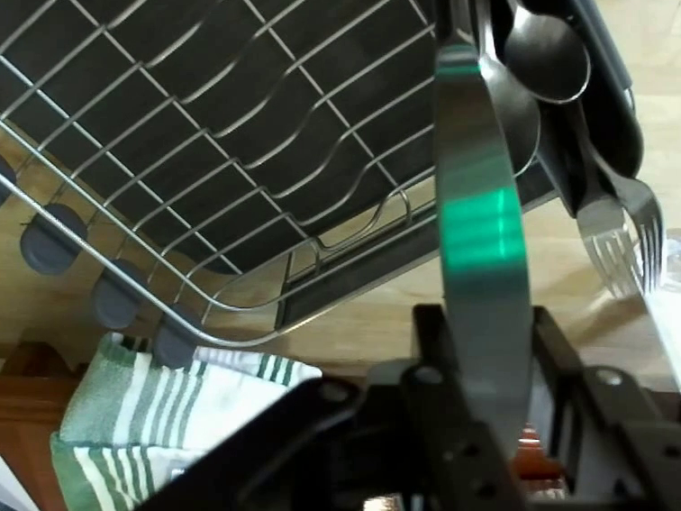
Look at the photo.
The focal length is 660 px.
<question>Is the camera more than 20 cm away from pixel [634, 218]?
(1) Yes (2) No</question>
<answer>1</answer>
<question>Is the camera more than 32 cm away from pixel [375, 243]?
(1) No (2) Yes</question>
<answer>2</answer>
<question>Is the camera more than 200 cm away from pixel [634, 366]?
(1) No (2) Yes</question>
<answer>1</answer>
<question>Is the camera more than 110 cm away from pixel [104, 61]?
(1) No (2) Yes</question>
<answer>1</answer>
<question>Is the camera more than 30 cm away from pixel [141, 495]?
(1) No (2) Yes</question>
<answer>2</answer>
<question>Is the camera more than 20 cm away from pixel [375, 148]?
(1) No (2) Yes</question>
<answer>2</answer>
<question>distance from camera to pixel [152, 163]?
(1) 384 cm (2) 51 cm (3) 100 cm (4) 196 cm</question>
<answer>2</answer>
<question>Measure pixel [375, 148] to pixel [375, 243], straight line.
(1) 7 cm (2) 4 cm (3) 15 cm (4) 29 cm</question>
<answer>1</answer>
